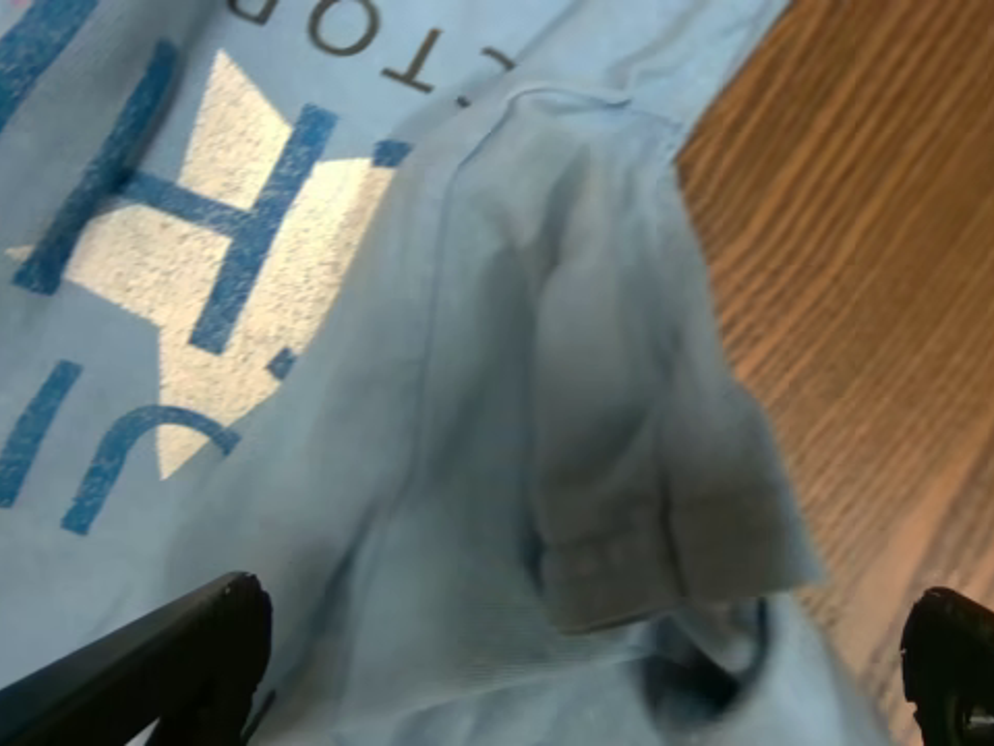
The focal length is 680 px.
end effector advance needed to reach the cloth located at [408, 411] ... 0.047 m
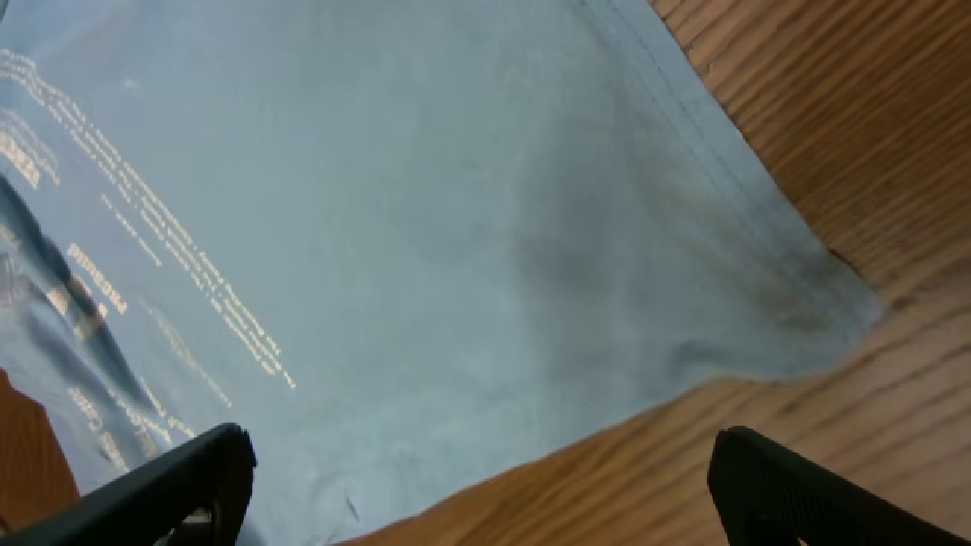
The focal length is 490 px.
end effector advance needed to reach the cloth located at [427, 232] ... 0.132 m
